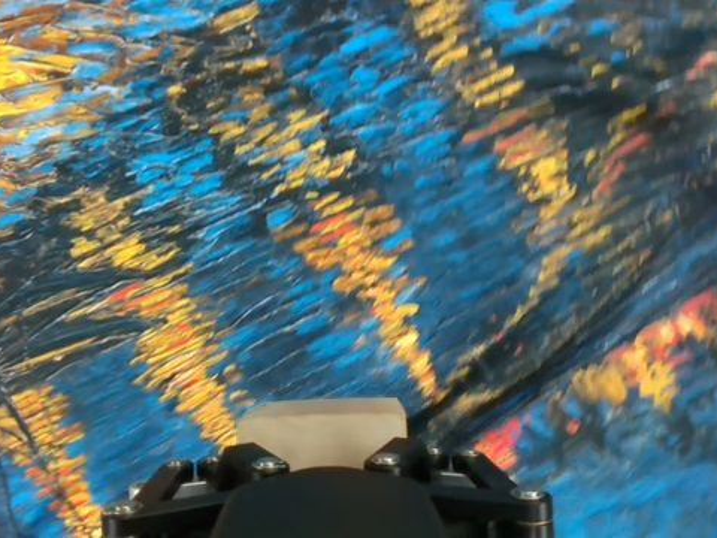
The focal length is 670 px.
Q: Compute the depth of point 206,175 in camera coordinates.
[A] 458 millimeters
[B] 1683 millimeters
[C] 1090 millimeters
[D] 707 millimeters
A: A
Q: Depth of point 647,33 from the viewer?
[A] 2759 millimeters
[B] 853 millimeters
[C] 474 millimeters
[D] 1534 millimeters
A: C
Q: What's the range from the camera to point 484,302?
[A] 229 millimeters
[B] 985 millimeters
[C] 475 millimeters
[D] 2040 millimeters
A: C
Q: If I'm looking through this camera, how far away is point 194,348?
[A] 807 millimeters
[B] 461 millimeters
[C] 150 millimeters
[D] 263 millimeters
A: B
